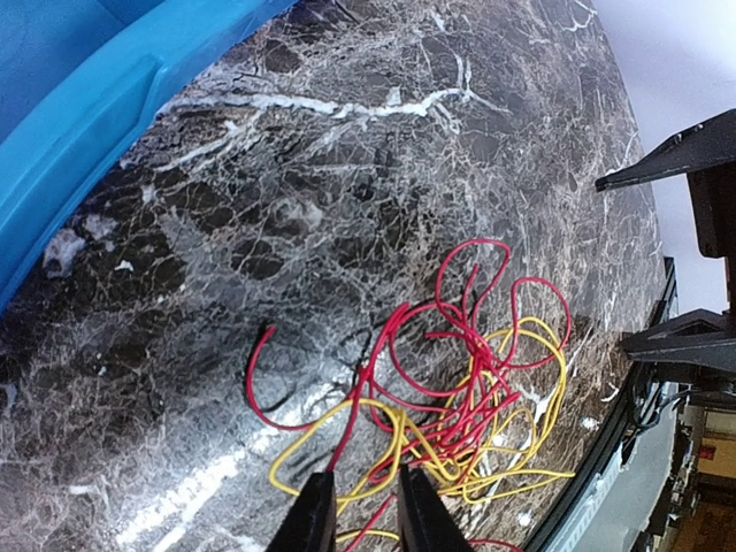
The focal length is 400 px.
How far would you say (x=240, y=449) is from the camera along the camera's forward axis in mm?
135

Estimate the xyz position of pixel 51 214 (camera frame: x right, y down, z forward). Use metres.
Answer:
(-0.076, -0.016, 0.076)

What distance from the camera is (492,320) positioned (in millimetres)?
216

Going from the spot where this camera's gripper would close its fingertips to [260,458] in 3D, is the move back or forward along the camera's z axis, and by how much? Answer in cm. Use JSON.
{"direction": "forward", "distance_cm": 4.7}

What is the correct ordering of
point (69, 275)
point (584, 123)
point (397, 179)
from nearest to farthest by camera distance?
point (69, 275) → point (397, 179) → point (584, 123)

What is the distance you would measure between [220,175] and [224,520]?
0.434 ft

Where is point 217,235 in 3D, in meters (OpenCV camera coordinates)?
(-0.049, -0.015, 0.132)

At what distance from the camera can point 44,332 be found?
0.10 metres

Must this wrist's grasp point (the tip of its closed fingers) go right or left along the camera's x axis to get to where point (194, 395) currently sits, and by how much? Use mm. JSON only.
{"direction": "left", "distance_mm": 60}

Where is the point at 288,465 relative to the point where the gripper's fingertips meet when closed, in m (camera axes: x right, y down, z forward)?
(-0.031, 0.022, 0.053)

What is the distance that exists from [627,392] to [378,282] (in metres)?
0.39

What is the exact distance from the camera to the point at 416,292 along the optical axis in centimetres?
18.3

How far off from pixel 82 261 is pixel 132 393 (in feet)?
0.15

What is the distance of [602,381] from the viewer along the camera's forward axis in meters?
0.32

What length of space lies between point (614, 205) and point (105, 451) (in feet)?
1.44

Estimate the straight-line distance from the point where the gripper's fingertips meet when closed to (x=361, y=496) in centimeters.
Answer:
8.2

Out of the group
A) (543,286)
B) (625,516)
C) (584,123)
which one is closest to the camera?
(543,286)

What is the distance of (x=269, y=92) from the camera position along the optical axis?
14.1 cm

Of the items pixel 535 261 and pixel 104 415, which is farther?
pixel 535 261

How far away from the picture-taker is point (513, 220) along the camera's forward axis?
0.23 metres

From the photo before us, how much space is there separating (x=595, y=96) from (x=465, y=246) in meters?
0.29

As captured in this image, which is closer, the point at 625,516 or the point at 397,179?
the point at 397,179

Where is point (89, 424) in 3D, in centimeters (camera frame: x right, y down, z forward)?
(-9.0, 4.9, 10.4)

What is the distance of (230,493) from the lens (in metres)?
0.13

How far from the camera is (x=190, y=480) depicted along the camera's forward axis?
0.405 feet

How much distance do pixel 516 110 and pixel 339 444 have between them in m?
0.23
